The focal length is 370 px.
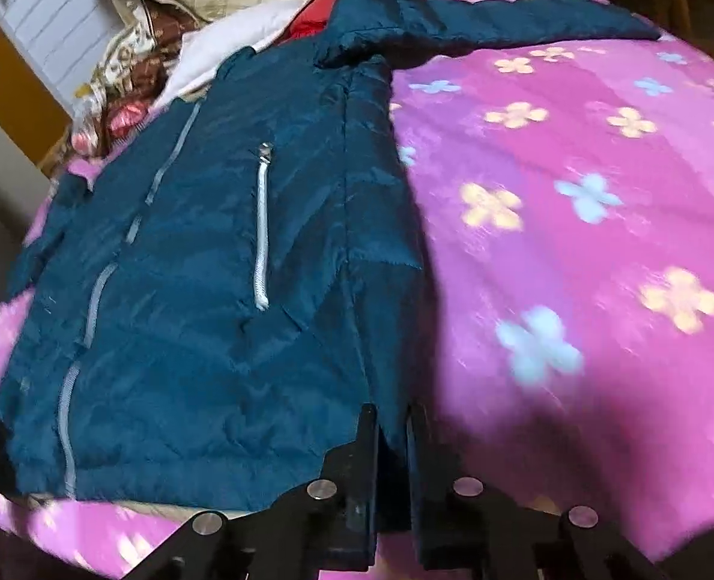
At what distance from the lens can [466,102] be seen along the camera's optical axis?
272 millimetres

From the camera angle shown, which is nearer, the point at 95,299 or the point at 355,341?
the point at 355,341

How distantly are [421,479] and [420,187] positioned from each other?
7.44 inches

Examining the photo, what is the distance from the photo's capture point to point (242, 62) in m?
0.526

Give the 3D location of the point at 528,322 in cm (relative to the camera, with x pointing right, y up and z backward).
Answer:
(7.7, -1.4, -15.4)

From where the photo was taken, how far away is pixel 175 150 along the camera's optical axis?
1.368ft

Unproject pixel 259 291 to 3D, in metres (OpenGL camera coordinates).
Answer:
(-0.057, 0.000, -0.210)

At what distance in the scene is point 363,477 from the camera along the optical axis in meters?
0.082

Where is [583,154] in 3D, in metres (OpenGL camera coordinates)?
(0.145, 0.093, -0.197)

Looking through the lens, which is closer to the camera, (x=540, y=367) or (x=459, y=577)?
(x=459, y=577)

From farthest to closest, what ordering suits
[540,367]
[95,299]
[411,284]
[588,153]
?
[95,299], [588,153], [411,284], [540,367]

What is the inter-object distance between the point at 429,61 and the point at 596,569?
426 millimetres

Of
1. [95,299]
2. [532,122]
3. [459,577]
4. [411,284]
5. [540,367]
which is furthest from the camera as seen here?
[95,299]

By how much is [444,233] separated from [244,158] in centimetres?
20.0

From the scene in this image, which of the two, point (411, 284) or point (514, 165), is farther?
point (514, 165)

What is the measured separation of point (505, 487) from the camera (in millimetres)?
119

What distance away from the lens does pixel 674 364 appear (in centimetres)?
11.4

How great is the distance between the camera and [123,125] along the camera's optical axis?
2.737ft

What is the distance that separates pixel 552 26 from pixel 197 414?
0.498 m

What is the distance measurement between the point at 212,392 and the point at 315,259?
3.56 inches

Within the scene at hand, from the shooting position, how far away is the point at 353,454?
0.093 m

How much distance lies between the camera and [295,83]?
14.48 inches

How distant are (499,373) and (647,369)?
0.224 ft
